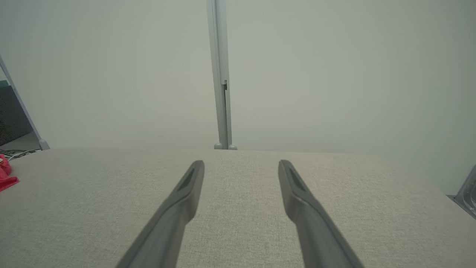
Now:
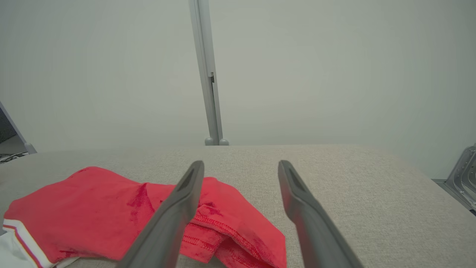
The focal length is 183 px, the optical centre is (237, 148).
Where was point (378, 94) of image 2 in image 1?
[387, 107]
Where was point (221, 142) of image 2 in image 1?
[230, 147]
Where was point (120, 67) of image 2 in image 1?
[138, 71]
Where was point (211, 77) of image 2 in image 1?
[224, 85]
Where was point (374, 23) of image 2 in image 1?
[384, 38]
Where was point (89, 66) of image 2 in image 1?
[109, 70]
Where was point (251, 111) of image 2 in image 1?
[261, 118]
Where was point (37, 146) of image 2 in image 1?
[50, 143]
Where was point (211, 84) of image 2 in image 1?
[223, 91]
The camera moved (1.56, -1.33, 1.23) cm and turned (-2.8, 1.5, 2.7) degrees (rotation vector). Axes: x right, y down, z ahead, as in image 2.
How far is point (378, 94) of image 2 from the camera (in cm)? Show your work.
In image 1: (387, 107)
Lens distortion: small
Corrected for the turn = (387, 107) rotated by (2.8, -1.5, -2.7) degrees = (379, 92)
Disparity in y = 92 - 94 = -2 px, too small to triangulate
Estimated depth ~ 61.5 cm
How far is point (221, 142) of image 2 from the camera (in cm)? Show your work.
In image 1: (230, 147)
Lens distortion: small
Corrected for the turn = (230, 147) rotated by (2.8, -1.5, -2.7) degrees = (225, 138)
Disparity in x = 225 - 221 = 4 px, too small to triangulate
Estimated depth ~ 78.0 cm
